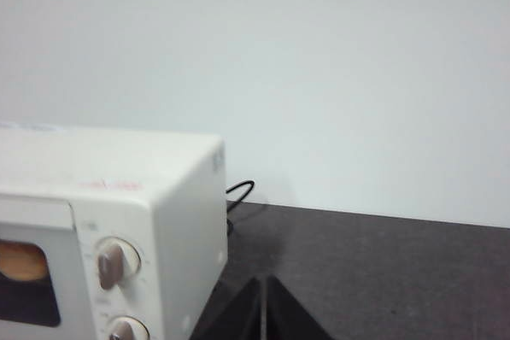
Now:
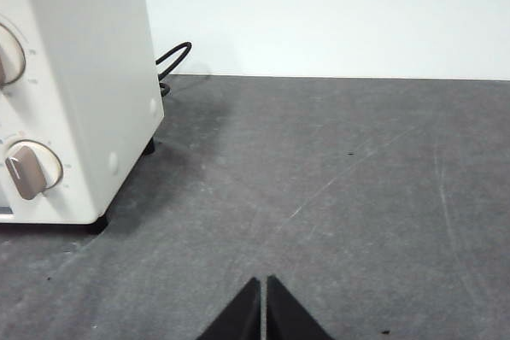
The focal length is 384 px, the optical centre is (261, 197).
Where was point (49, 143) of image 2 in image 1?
[144, 320]
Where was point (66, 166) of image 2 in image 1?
[152, 338]
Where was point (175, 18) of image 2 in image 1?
[242, 158]
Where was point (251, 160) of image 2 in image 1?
hidden
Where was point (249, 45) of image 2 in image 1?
[303, 183]
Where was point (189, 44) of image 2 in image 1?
[252, 183]
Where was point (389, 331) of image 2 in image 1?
out of view
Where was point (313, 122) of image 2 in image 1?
[359, 269]
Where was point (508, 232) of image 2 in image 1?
out of view
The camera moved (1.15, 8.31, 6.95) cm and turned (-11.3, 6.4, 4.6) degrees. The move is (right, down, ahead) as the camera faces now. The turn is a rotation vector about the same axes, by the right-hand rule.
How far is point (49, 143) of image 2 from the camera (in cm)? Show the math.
Match in image 1: (144, 320)
Lens distortion: small
Without the rotation = (144, 320) rotated by (11.3, -6.4, -4.6) degrees = (109, 254)
Disparity in y = 254 - 143 = 111 px
Pixels from centre = 254 - 197 = 57 px
Depth = (focal length × move down - pixels from centre × move ahead) / disparity = (384 × 8.31 - 57 × 6.95) / 111 = (3191.04 - 396.15) / 111 = 2794.89 / 111 = 25.2 cm
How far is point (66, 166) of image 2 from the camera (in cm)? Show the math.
Match in image 1: (152, 338)
Lens distortion: small
Without the rotation = (152, 338) rotated by (11.3, -6.4, -4.6) degrees = (120, 270)
Disparity in y = 270 - 166 = 104 px
Pixels from centre = 270 - 197 = 73 px
Depth = (focal length × move down - pixels from centre × move ahead) / disparity = (384 × 8.31 - 73 × 6.95) / 104 = (3191.04 - 507.35) / 104 = 2683.69 / 104 = 25.8 cm
